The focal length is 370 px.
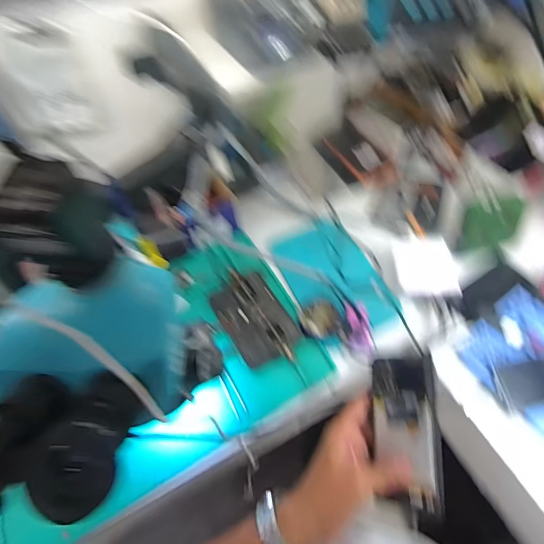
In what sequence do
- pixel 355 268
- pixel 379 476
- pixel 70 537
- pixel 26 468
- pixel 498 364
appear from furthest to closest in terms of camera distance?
pixel 355 268 → pixel 498 364 → pixel 70 537 → pixel 379 476 → pixel 26 468

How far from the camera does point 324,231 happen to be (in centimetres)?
63.8

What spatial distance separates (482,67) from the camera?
672 millimetres

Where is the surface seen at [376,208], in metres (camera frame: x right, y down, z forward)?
(0.201, -0.122, 0.689)

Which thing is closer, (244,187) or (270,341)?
(270,341)

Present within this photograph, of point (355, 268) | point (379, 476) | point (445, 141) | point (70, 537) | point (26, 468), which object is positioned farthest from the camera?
point (445, 141)

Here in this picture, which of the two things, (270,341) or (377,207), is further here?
(377,207)

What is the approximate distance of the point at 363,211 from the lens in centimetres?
66.6

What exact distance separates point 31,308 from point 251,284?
33.7 cm

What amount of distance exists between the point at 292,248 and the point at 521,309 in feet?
1.19

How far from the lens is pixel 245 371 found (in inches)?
20.54

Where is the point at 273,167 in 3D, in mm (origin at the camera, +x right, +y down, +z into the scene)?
(4, -197, 694)

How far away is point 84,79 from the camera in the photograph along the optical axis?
20.73 inches

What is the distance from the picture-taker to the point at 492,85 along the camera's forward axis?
26.62 inches

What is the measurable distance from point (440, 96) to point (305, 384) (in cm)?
57.6

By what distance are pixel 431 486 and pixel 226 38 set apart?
631mm

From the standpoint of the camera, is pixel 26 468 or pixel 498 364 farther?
pixel 498 364

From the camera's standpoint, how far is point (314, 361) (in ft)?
1.71

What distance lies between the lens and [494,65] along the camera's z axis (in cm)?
66.2

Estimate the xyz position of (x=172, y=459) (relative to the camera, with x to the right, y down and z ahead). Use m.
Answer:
(-0.118, 0.226, 0.476)

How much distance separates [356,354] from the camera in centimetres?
51.6

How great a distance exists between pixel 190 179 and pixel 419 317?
1.246 feet

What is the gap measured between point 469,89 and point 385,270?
0.40 meters
